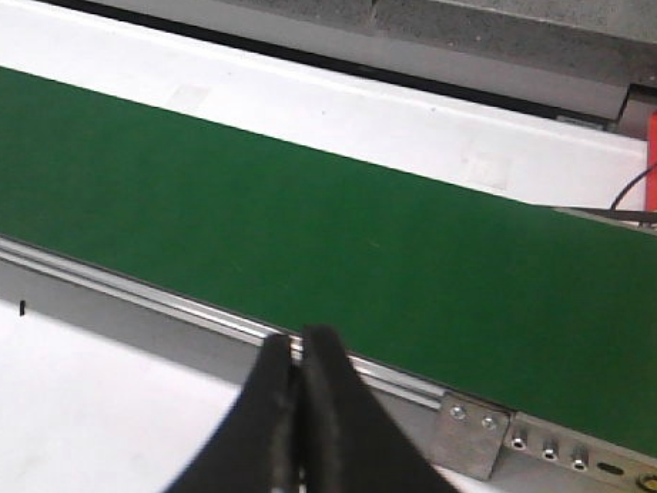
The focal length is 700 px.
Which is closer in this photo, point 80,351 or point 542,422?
point 542,422

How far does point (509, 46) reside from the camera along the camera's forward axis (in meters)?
0.58

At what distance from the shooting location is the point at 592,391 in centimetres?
36.4

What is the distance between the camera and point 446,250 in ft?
1.39

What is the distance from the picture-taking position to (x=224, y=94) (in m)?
0.64

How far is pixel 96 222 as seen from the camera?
0.43 m

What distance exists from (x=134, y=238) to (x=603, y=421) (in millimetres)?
271

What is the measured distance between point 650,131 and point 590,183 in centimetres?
6.4

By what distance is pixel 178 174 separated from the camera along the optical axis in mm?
459

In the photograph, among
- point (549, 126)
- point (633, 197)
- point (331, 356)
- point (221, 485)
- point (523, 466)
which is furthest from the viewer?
point (549, 126)

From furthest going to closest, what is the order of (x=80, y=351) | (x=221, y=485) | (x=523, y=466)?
(x=80, y=351)
(x=523, y=466)
(x=221, y=485)

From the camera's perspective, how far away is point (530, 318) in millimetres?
393

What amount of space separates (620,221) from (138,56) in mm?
467

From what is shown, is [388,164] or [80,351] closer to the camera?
[80,351]

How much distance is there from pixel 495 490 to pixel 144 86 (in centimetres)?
45.7

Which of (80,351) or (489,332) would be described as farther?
(80,351)

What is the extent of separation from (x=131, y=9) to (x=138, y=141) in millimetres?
292

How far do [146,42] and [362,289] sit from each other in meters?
0.43

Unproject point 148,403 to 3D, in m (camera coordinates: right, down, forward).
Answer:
(-0.107, 0.094, 0.424)

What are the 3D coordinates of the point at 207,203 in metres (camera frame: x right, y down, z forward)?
(-0.077, -0.027, 0.441)

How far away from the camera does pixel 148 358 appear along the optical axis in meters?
0.45

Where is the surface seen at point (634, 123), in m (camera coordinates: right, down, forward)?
(0.261, -0.106, 0.610)

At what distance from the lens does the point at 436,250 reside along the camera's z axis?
0.42m
